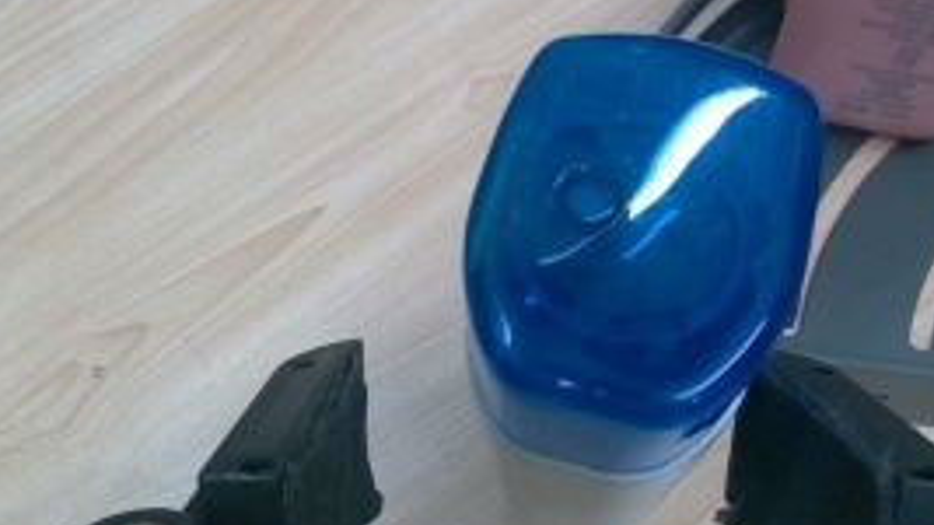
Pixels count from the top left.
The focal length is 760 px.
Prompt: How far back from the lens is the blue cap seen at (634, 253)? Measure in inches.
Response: 2.7 in

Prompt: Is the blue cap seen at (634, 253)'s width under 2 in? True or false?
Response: True

